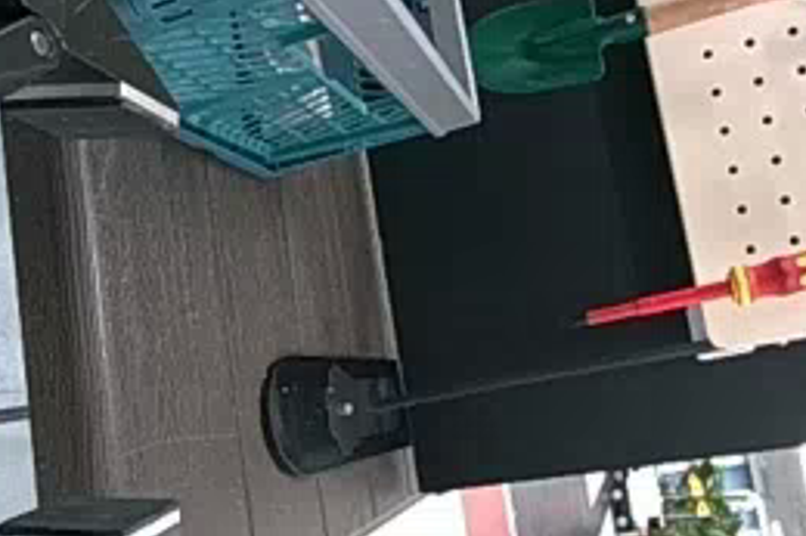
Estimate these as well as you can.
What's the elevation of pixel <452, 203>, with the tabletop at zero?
about 0.075 meters
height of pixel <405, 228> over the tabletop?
about 0.028 meters
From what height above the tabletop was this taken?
about 0.244 meters
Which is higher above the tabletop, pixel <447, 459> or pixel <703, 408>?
pixel <703, 408>
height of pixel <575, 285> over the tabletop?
about 0.170 meters
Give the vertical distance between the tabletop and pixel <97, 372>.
about 0.000 meters
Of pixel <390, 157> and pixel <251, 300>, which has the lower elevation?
pixel <251, 300>
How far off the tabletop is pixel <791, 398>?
about 0.318 meters
